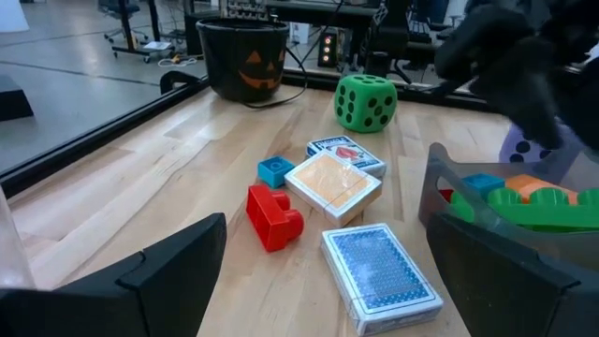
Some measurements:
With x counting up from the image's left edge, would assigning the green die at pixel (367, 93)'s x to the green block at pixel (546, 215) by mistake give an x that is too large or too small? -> too small
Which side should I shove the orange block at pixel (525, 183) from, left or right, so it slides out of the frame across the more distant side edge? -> right
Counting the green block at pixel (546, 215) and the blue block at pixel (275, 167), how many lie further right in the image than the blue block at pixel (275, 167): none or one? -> one
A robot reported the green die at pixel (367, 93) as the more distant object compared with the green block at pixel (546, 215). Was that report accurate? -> yes
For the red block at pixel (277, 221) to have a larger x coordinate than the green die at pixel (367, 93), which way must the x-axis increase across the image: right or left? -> left
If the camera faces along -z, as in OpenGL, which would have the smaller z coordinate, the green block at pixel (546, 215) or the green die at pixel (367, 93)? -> the green die
